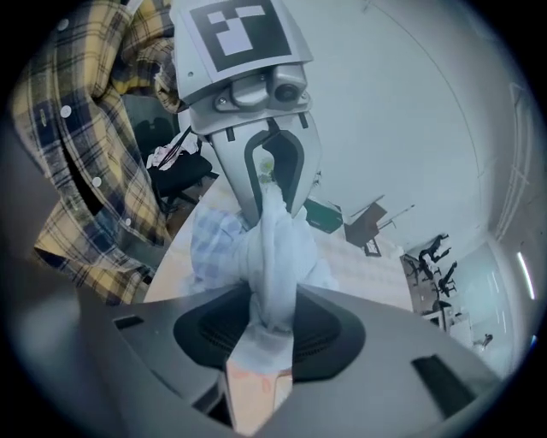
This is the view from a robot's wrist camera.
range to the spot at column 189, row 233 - 0.260 m
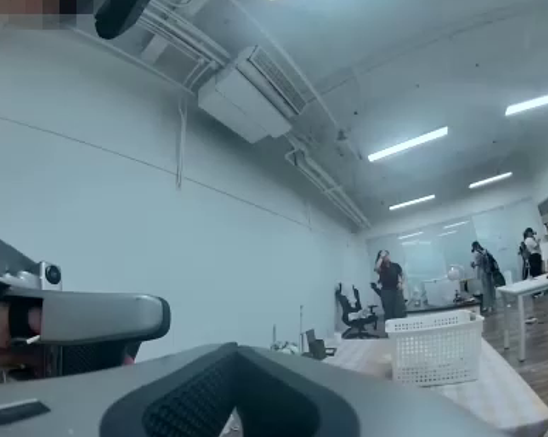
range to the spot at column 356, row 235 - 6.304 m
